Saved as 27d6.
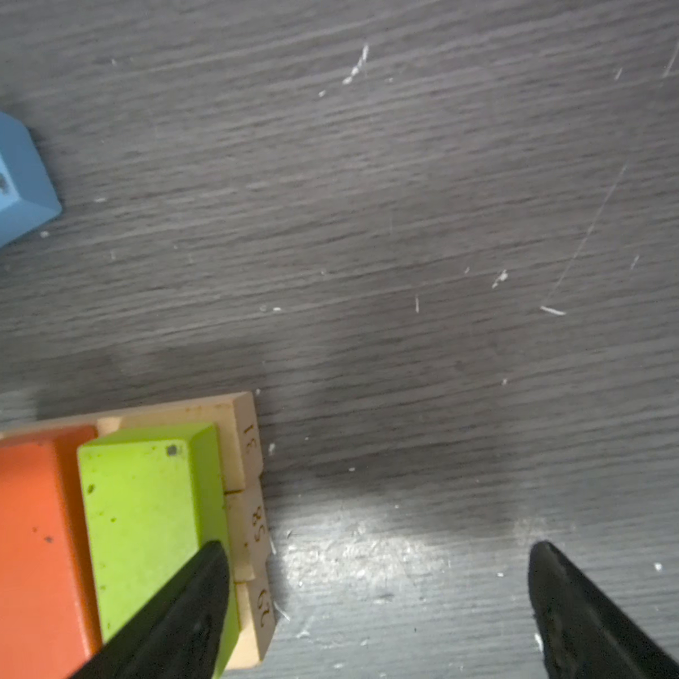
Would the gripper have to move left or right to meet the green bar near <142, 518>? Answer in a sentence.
I'd say left.
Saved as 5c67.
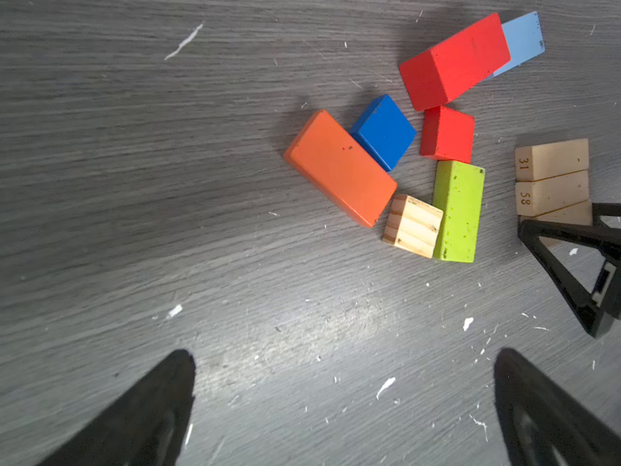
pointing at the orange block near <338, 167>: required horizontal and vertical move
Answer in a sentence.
Correction is 0.002 m right and 0.026 m up.
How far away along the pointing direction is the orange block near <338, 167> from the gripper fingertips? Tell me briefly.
0.088 m ahead.
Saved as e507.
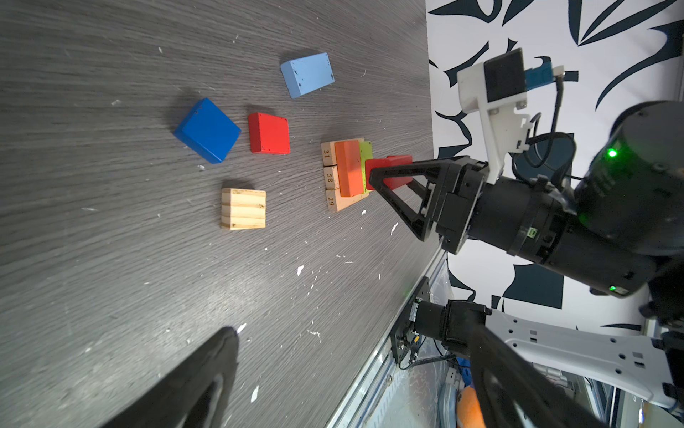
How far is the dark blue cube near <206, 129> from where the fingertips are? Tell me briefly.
roughly 0.151 m
